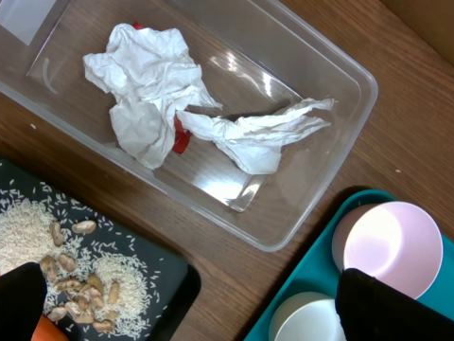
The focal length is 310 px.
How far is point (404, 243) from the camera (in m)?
0.37
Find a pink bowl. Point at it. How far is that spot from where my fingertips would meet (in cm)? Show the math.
Where the fingertips would meet: at (189, 280), depth ≈ 9.5 cm
Pink bowl: at (387, 242), depth ≈ 38.1 cm
Forward = object depth - fingertip depth = 38.1 - 9.5 = 28.6 cm
Right of the fingertips ≈ 24.4 cm
Down from the fingertips ≈ 5.5 cm
Total distance = sqrt(forward^2 + right^2 + down^2) = sqrt(28.6^2 + 24.4^2 + 5.5^2) = 38.0 cm
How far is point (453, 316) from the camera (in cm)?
41.0
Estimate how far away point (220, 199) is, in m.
0.36
